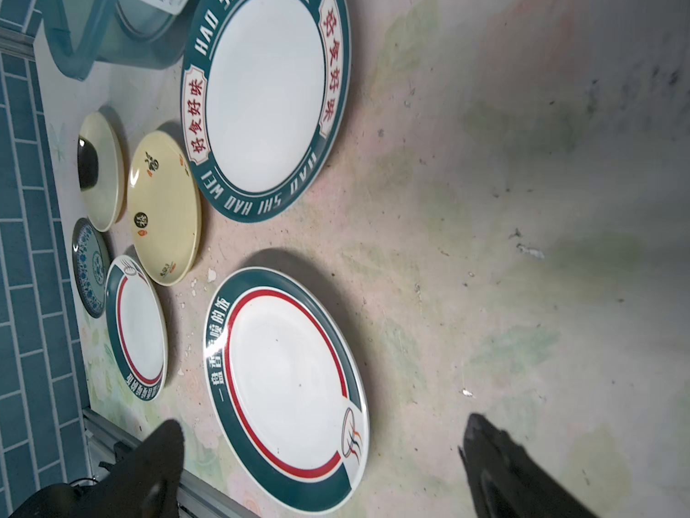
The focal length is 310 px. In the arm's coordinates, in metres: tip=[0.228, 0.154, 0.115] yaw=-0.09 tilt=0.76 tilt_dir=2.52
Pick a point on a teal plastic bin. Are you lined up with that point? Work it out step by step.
Teal plastic bin: pixel (98, 24)
Where the gripper would land, going straight down: (436, 329)
Error right in the image ≈ -0.223 m
Error up in the image ≈ 0.191 m
Image right, in the arm's axes = (cos(yaw), sin(yaw)) = (cos(-0.09), sin(-0.09)) = (0.996, -0.090)
Image up, in the arm's axes = (-sin(yaw), cos(yaw)) = (0.090, 0.996)
Move = error right × image right + error up × image up = -0.223 × (0.996, -0.090) + 0.191 × (0.090, 0.996) = (-0.205, 0.210) m
Target = tip + move = (0.228, 0.154) + (-0.205, 0.210) = (0.023, 0.364) m
Length of the move = √((-0.205)² + 0.210²) = 0.293 m
Lined up (within 0.02 m)? 0.293 ≥ 0.02, so no
